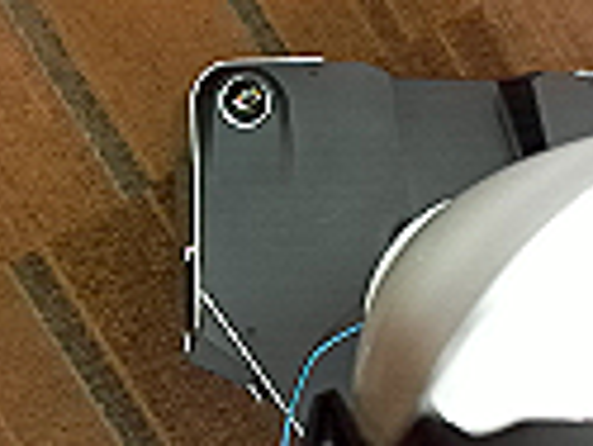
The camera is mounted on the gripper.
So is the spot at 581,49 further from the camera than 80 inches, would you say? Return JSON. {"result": false}
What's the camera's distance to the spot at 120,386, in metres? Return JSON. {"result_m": 0.650}
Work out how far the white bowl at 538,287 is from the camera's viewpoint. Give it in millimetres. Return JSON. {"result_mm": 94}
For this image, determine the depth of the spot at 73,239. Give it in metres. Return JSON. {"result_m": 0.652}
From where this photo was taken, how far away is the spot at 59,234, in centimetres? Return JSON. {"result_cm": 64.8}
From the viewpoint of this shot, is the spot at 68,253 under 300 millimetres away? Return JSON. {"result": false}
